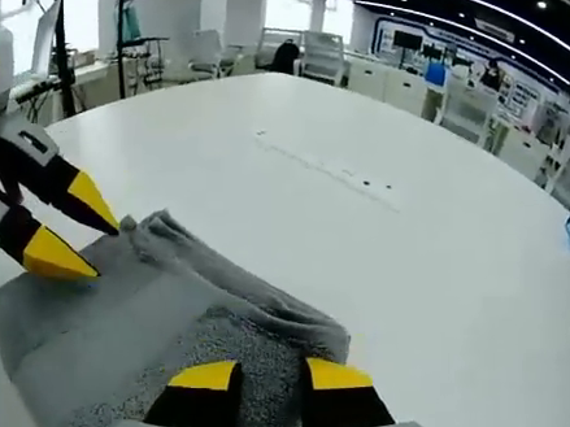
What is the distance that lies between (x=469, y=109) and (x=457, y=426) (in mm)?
2708

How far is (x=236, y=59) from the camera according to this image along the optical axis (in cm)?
310.5

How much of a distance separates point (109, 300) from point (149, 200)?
6.28 inches

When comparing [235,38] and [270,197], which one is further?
[235,38]

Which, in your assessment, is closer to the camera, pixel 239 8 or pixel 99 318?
pixel 99 318

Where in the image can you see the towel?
(131, 313)

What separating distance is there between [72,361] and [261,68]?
123.29 inches

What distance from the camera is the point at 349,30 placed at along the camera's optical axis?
18.778 feet

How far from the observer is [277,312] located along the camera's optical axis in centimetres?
15.0

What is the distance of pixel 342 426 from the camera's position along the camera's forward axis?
60mm

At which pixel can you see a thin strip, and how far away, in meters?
(326,164), 0.392 meters

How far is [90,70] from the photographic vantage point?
5.039 ft

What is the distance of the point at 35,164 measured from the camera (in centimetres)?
12.7

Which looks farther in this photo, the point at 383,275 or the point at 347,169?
the point at 347,169

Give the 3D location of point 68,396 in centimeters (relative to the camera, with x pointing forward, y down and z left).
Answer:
(8.6, 9.7, 11.6)

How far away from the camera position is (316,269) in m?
0.23

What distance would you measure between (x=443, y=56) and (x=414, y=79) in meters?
4.05

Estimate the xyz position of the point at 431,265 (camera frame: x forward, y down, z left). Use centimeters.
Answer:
(25.2, 5.0, -15.4)

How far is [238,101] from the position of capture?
2.057 feet
